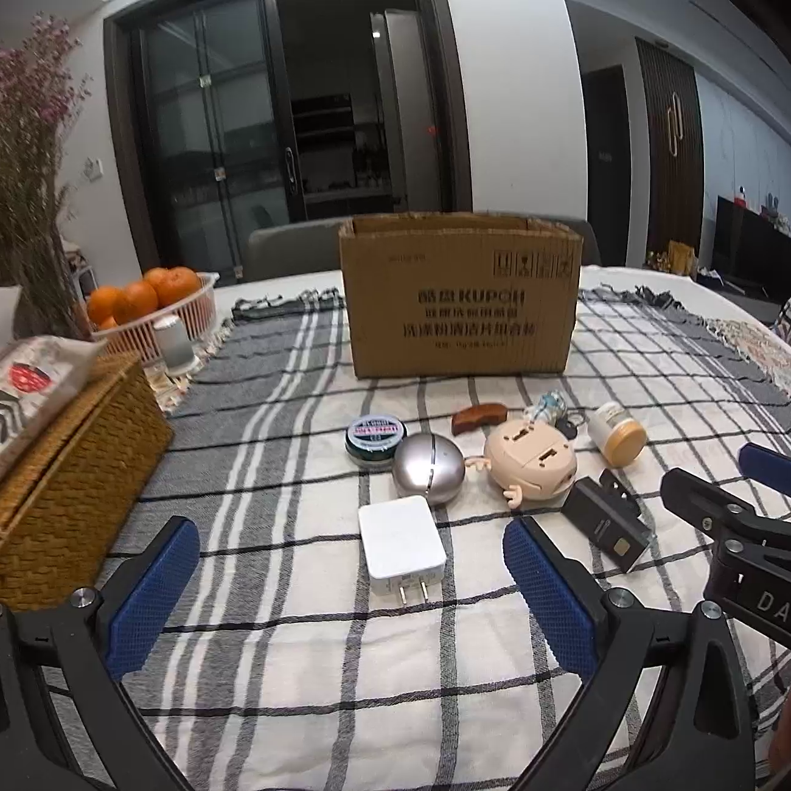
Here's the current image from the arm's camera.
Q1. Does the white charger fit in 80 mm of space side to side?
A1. yes

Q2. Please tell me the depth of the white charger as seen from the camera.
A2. around 208 mm

